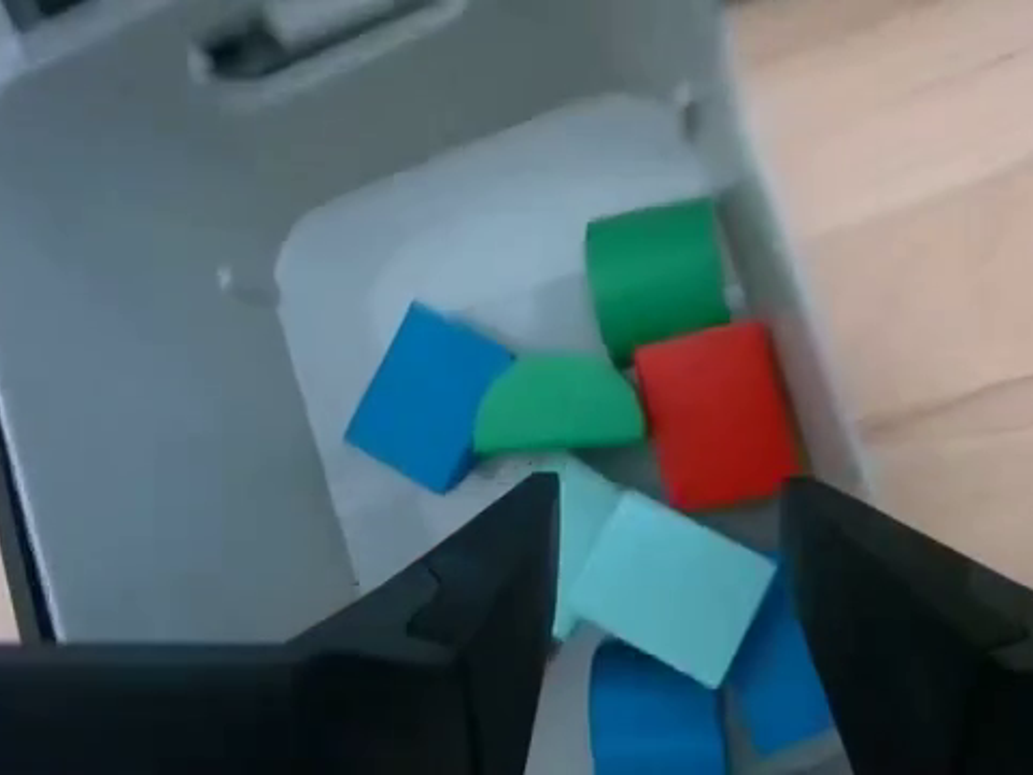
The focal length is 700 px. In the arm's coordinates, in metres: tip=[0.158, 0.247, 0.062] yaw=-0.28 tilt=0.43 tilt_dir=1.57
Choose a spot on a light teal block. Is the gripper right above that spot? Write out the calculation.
Light teal block: at (670, 608)
Where the gripper would land: (677, 495)
Gap right in the image ≈ -0.002 m
Gap up in the image ≈ -0.022 m
Image right, in the arm's axes = (cos(yaw), sin(yaw)) = (cos(-0.28), sin(-0.28)) = (0.961, -0.276)
Image up, in the arm's axes = (-sin(yaw), cos(yaw)) = (0.276, 0.961)
Move = gap right · image right + gap up · image up = -0.002 · (0.961, -0.276) + (-0.022) · (0.276, 0.961) = (-0.008, -0.021) m
Target = tip + move = (0.158, 0.247) + (-0.008, -0.021) = (0.150, 0.226) m
Distance to move = √((-0.008)² + (-0.021)²) = 0.022 m
Lined up (within 0.02 m)? 0.022 ≥ 0.02, so no
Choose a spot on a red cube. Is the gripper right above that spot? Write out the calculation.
Red cube: at (715, 412)
Where the gripper would land: (677, 495)
Gap right in the image ≈ 0.007 m
Gap up in the image ≈ 0.018 m
Image right, in the arm's axes = (cos(yaw), sin(yaw)) = (cos(-0.28), sin(-0.28)) = (0.961, -0.276)
Image up, in the arm's axes = (-sin(yaw), cos(yaw)) = (0.276, 0.961)
Move = gap right · image right + gap up · image up = 0.007 · (0.961, -0.276) + 0.018 · (0.276, 0.961) = (0.012, 0.015) m
Target = tip + move = (0.158, 0.247) + (0.012, 0.015) = (0.170, 0.262) m
Distance to move = √(0.012² + 0.015²) = 0.019 m
Lined up (within 0.02 m)? 0.019 < 0.02, so yes
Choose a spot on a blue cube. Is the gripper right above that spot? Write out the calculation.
Blue cube: at (422, 397)
Where the gripper would land: (677, 495)
Gap right in the image ≈ -0.060 m
Gap up in the image ≈ 0.022 m
Image right, in the arm's axes = (cos(yaw), sin(yaw)) = (cos(-0.28), sin(-0.28)) = (0.961, -0.276)
Image up, in the arm's axes = (-sin(yaw), cos(yaw)) = (0.276, 0.961)
Move = gap right · image right + gap up · image up = -0.060 · (0.961, -0.276) + 0.022 · (0.276, 0.961) = (-0.052, 0.038) m
Target = tip + move = (0.158, 0.247) + (-0.052, 0.038) = (0.106, 0.285) m
Distance to move = √((-0.052)² + 0.038²) = 0.064 m
Lined up (within 0.02 m)? 0.064 ≥ 0.02, so no
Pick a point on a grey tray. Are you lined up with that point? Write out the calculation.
Grey tray: at (147, 326)
Where the gripper would land: (677, 495)
Gap right in the image ≈ -0.116 m
Gap up in the image ≈ 0.036 m
Image right, in the arm's axes = (cos(yaw), sin(yaw)) = (cos(-0.28), sin(-0.28)) = (0.961, -0.276)
Image up, in the arm's axes = (-sin(yaw), cos(yaw)) = (0.276, 0.961)
Move = gap right · image right + gap up · image up = -0.116 · (0.961, -0.276) + 0.036 · (0.276, 0.961) = (-0.102, 0.067) m
Target = tip + move = (0.158, 0.247) + (-0.102, 0.067) = (0.056, 0.314) m
Distance to move = √((-0.102)² + 0.067²) = 0.122 m
Lined up (within 0.02 m)? 0.122 ≥ 0.02, so no
